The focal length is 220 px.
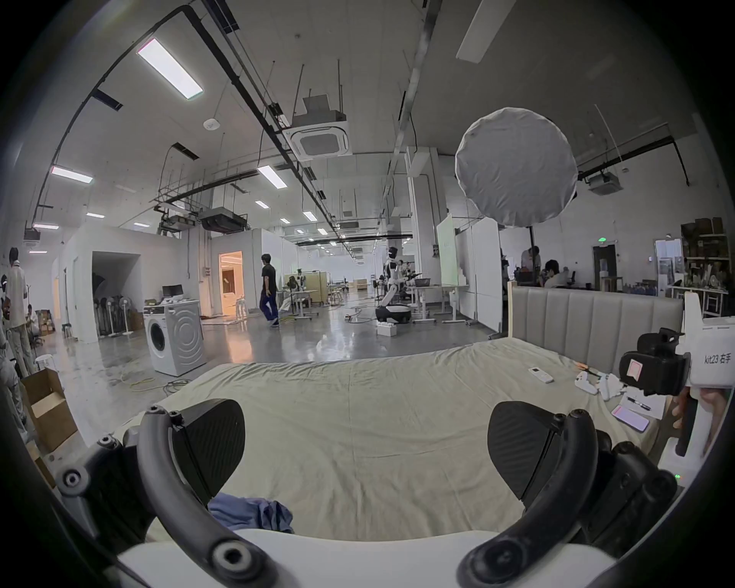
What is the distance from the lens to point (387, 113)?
4.274 m

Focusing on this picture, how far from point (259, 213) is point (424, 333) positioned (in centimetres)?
721.0

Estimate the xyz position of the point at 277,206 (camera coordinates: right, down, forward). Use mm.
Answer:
(-3384, -3296, 7293)

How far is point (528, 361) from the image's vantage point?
0.876m

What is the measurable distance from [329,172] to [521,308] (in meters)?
7.566

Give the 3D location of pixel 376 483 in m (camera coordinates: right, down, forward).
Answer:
(0.020, 0.429, 0.375)

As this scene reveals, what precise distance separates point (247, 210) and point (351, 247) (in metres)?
4.155

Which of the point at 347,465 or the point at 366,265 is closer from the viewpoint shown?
the point at 347,465

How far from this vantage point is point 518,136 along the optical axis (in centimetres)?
84.2

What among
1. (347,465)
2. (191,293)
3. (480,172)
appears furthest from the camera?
(191,293)

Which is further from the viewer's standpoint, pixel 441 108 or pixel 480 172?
pixel 441 108

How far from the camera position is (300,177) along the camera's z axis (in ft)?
15.722

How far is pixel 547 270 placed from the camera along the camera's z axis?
2698 mm

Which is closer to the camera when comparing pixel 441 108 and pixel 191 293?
pixel 441 108

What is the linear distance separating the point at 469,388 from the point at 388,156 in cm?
728.0

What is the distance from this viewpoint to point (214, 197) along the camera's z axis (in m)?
5.900

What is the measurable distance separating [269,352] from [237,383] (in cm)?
227.1

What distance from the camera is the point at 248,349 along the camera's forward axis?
3106 millimetres

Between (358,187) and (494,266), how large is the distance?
6463mm

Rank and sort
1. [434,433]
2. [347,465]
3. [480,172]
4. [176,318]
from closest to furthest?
1. [347,465]
2. [434,433]
3. [480,172]
4. [176,318]

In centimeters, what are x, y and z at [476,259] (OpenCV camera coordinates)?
(188.1, -61.4, 347.2)

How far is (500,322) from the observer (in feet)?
8.856

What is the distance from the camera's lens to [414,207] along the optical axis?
5998 millimetres
